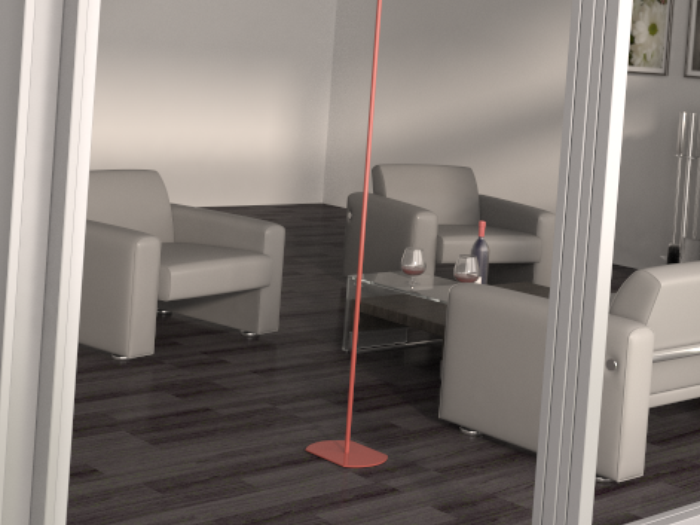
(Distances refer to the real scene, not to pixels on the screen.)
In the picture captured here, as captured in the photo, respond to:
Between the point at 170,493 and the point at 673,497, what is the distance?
1620mm

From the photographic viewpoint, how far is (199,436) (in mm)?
4672

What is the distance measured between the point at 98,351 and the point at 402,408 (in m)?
1.40

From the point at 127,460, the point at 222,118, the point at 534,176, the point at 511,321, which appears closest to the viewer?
the point at 127,460

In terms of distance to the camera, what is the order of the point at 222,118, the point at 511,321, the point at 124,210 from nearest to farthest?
the point at 511,321 < the point at 124,210 < the point at 222,118

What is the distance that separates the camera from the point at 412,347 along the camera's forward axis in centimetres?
628

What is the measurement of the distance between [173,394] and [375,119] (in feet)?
20.4

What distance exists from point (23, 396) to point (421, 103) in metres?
8.56

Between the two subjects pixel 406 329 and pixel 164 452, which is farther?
pixel 406 329

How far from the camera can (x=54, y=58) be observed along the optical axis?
2.25 metres

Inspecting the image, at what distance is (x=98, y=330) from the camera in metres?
5.63

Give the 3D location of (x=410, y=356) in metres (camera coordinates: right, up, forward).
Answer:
(0.28, -0.42, 6.10)

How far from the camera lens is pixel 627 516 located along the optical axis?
418cm

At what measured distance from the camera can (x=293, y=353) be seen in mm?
5990

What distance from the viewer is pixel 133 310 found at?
18.1ft

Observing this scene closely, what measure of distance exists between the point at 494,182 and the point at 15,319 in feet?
26.4

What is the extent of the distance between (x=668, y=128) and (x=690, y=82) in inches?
14.1

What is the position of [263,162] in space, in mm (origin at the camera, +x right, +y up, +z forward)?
(-730, 844, 11155)

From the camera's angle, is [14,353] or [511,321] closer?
[14,353]

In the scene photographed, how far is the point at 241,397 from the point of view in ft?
17.1

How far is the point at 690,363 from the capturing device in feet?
15.6

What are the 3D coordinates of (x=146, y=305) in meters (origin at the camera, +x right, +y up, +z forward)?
(-0.85, -0.17, 5.56)

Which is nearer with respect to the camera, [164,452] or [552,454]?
[552,454]
